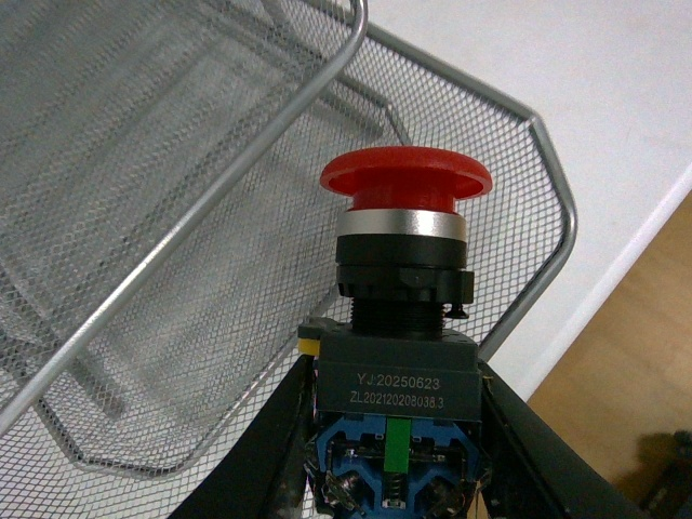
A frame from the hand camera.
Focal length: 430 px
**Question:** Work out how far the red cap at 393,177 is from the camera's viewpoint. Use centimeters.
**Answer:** Around 8.5 centimeters.

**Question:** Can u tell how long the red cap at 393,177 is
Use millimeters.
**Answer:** Around 35 millimeters.

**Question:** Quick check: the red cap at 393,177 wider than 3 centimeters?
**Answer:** No.

